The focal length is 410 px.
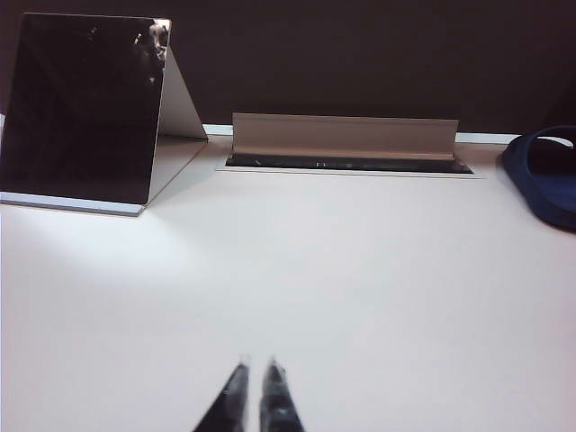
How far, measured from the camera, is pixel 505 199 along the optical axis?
0.54m

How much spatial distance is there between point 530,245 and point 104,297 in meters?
0.42

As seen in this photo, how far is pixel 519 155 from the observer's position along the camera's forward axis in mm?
572

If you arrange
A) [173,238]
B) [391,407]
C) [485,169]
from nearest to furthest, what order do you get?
[391,407] → [173,238] → [485,169]

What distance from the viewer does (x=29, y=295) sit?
1.122 ft

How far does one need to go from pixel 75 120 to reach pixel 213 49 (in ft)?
0.80

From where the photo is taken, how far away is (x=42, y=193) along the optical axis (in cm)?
48.4

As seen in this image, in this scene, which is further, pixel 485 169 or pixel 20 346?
pixel 485 169

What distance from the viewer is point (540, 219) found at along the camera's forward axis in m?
0.49

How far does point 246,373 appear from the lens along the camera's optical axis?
282 mm

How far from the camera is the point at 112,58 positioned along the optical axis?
50.1 centimetres

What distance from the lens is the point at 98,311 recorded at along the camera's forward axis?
0.33 meters

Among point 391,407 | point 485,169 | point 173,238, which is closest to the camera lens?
point 391,407

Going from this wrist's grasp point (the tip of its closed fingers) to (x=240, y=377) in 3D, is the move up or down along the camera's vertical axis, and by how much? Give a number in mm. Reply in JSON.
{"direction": "down", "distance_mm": 73}

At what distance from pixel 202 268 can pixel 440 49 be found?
0.50 meters

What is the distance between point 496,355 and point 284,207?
0.27 m

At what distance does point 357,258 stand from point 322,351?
0.415 ft

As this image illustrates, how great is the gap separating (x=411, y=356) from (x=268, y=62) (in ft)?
1.66

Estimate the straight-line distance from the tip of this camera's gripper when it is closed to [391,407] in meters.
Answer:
0.20

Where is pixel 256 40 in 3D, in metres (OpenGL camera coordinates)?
(-0.057, 0.268, -0.631)

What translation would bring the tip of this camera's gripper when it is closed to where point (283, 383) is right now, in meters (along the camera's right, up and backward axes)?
(0.002, -0.076, -0.180)

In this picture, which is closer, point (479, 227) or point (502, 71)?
point (479, 227)

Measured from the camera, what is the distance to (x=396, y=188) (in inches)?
21.92

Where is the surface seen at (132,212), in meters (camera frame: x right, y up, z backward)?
(-0.181, 0.002, -0.464)

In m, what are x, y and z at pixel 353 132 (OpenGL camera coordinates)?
(0.099, 0.135, -0.673)

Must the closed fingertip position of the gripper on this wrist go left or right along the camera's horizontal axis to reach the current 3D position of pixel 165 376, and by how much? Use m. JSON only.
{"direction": "left", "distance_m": 0.077}

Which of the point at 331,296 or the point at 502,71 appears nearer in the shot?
the point at 331,296
